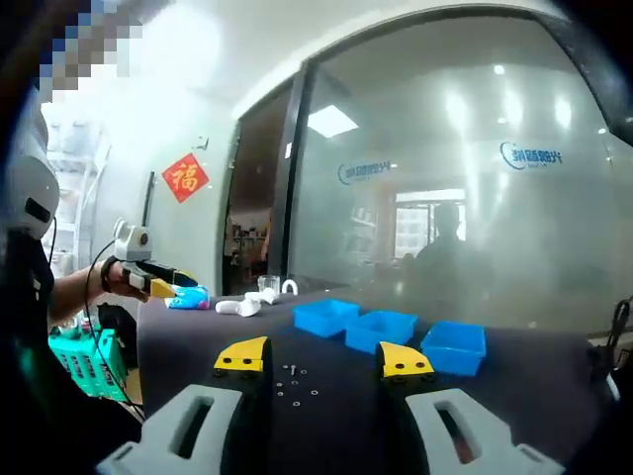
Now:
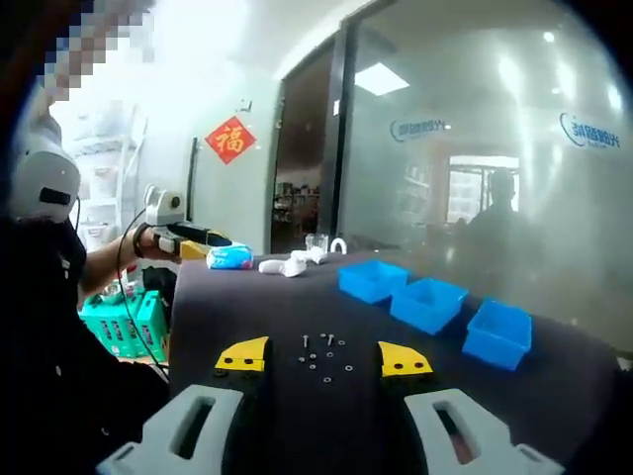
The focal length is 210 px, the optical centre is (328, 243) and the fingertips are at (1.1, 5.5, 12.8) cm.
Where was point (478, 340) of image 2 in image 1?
[433, 356]
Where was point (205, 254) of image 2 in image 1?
[170, 290]
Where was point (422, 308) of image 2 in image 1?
[376, 336]
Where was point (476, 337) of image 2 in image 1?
[430, 353]
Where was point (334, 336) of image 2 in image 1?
[296, 366]
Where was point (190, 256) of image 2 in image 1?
[159, 294]
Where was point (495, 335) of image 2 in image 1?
[449, 348]
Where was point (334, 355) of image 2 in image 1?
[299, 383]
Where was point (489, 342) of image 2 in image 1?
[444, 356]
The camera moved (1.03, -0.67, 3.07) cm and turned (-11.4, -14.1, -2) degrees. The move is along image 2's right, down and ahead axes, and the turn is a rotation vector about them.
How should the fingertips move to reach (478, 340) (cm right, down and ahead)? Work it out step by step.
In image 1: (433, 356)
Lens distortion: too large to triangulate
Depth by eye ≈ 23.8 cm
Right of the camera ≈ 23.3 cm
Down from the camera ≈ 15.1 cm
From the fingertips = (right, down, depth) − fingertips = (23.3, 15.1, 23.8) − (1.1, 5.5, 12.8) = (22.2, 9.6, 11.0) cm
If I closed now, would that point be between the fingertips? no
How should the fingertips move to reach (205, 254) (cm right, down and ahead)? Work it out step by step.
In image 1: (170, 290)
Lens distortion: too large to triangulate
Depth by eye ≈ 27.2 cm
Right of the camera ≈ -18.2 cm
Down from the camera ≈ 1.6 cm
From the fingertips = (right, down, depth) − fingertips = (-18.2, 1.6, 27.2) − (1.1, 5.5, 12.8) = (-19.3, -3.9, 14.4) cm
If I closed now, would that point be between the fingertips? no
